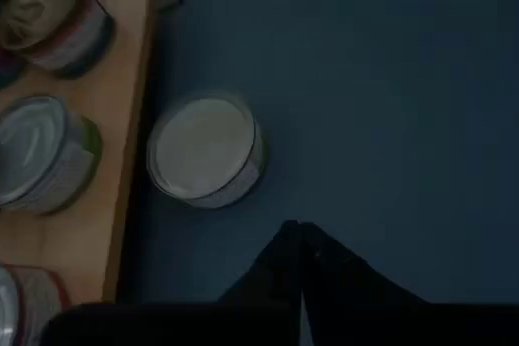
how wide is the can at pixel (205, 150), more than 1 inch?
yes

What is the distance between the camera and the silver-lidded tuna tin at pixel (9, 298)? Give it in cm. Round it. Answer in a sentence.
The range from the camera to the silver-lidded tuna tin at pixel (9, 298) is 17 centimetres.

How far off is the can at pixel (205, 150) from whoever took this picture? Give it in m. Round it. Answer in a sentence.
The range from the camera to the can at pixel (205, 150) is 0.22 metres.

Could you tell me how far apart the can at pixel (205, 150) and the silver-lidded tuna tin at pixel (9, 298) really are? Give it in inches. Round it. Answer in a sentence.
A straight line from the can at pixel (205, 150) to the silver-lidded tuna tin at pixel (9, 298) would be 5 inches long.

